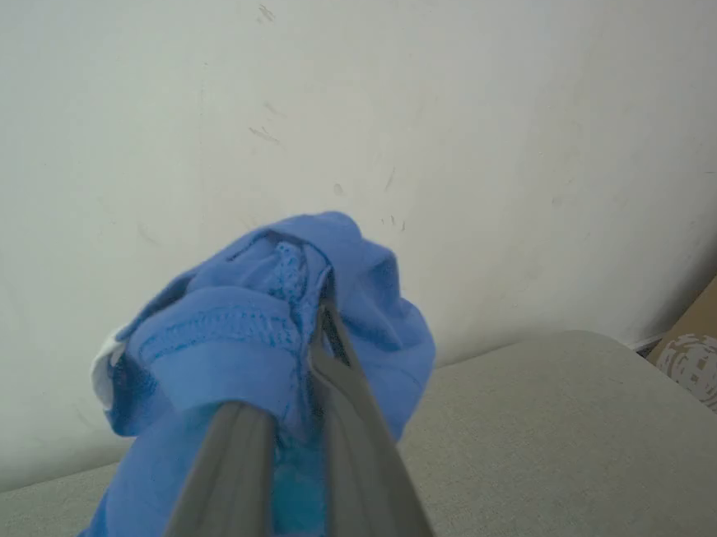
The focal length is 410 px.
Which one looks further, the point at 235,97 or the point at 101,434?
the point at 101,434

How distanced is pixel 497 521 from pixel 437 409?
5.34 inches

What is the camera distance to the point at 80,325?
1.344 feet

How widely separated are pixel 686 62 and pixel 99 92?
0.709m

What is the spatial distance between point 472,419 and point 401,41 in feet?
1.421

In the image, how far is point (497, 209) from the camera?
1.886ft

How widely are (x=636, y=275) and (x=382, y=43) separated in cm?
79.7

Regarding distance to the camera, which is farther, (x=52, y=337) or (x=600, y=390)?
(x=600, y=390)

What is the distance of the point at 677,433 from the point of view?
57.4 centimetres

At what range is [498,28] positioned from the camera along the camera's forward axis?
0.406 m

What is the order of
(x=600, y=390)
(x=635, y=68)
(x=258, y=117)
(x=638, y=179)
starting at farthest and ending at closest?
1. (x=638, y=179)
2. (x=600, y=390)
3. (x=635, y=68)
4. (x=258, y=117)

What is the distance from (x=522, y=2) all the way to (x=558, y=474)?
1.633ft

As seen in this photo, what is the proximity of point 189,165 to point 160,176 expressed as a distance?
0.028 metres

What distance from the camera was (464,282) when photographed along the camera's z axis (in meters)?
0.653

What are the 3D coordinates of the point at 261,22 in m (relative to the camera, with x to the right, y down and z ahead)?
(-0.077, -0.198, 0.308)

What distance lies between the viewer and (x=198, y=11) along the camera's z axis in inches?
11.18

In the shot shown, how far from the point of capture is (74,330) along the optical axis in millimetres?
410

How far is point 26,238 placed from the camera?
33.0 cm

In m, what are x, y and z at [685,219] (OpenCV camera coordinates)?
(0.627, -0.096, 0.831)

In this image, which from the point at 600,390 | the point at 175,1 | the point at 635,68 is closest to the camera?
the point at 175,1

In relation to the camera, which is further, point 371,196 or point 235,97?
point 371,196

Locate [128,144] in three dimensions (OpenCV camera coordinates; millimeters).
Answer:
(-194, -105, 320)

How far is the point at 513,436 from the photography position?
1.678ft
